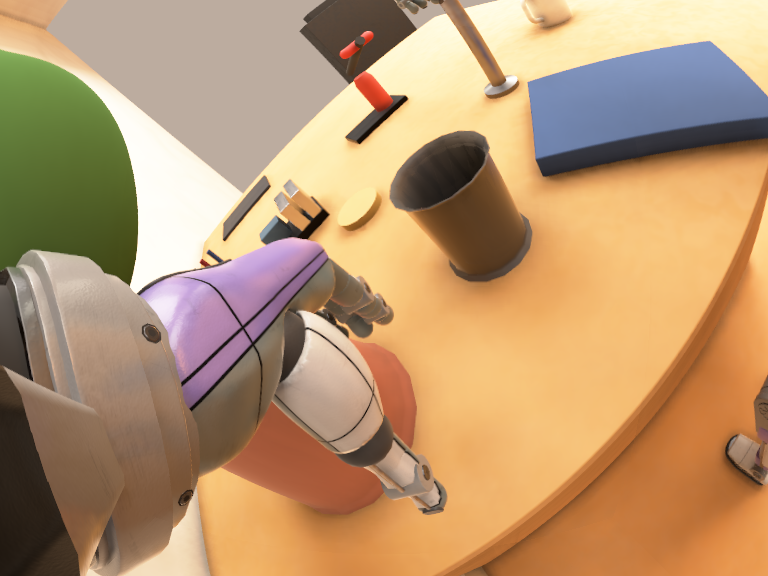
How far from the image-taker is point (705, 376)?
0.62 meters

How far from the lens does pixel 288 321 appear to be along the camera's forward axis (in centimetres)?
8.8

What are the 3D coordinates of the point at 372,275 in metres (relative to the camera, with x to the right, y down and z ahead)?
(-0.014, -0.015, 0.399)

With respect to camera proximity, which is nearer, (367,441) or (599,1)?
(367,441)

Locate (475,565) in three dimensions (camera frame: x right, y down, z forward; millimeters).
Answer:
(216, 655, 592)

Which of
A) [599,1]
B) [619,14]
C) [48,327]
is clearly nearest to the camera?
[48,327]

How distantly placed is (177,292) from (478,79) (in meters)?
0.62

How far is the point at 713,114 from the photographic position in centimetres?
17.4

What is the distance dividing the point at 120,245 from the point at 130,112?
2.35 m

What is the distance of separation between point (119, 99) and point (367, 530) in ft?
8.68

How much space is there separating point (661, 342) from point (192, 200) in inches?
67.68

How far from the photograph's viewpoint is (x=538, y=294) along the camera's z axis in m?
0.25

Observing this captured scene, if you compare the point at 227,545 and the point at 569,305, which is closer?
the point at 569,305

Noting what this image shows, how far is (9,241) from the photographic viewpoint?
72mm

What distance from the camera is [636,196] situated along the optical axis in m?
0.23

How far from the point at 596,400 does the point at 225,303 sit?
0.720 ft

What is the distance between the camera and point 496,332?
260 mm

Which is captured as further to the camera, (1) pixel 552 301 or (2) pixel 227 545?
(2) pixel 227 545

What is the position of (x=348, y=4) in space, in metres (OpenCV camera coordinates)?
(-0.171, -1.368, 1.230)

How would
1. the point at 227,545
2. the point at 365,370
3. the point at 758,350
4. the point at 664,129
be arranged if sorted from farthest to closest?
the point at 758,350, the point at 227,545, the point at 664,129, the point at 365,370

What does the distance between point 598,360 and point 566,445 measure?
2.41 inches

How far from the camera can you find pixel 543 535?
69.7cm

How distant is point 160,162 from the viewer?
1.41 m
